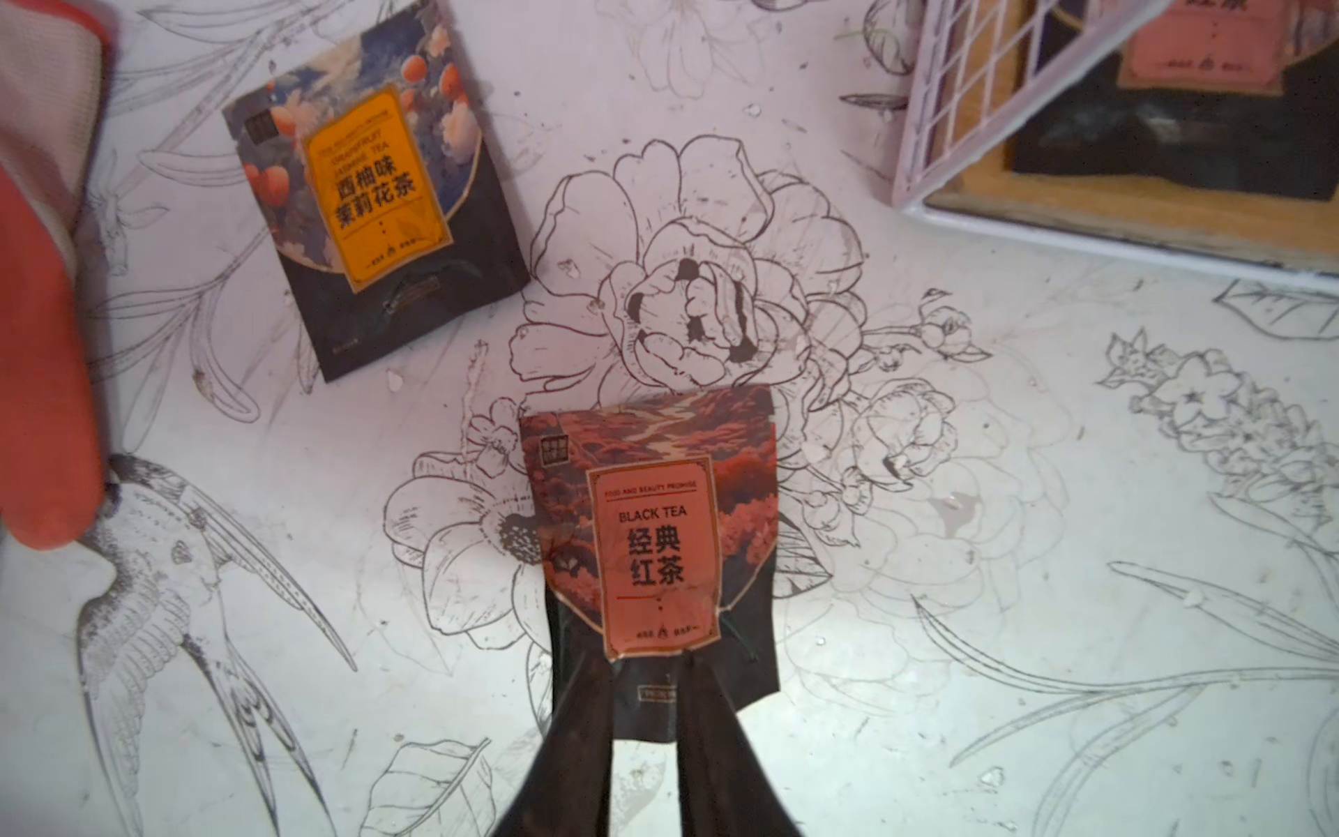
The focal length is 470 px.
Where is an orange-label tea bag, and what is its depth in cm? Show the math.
Pixel: (657, 538)
Opposite edges: (649, 463), (668, 652)
Apparent span = √((668 − 649)² + (652 − 463)²) = 190 px
Physical span ≈ 5.3 cm
Distance = focal length × physical span ÷ apparent span = 470 × 5.3 ÷ 190 = 13.1 cm
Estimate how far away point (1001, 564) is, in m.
0.139
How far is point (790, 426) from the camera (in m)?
0.142
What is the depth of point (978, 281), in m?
0.137
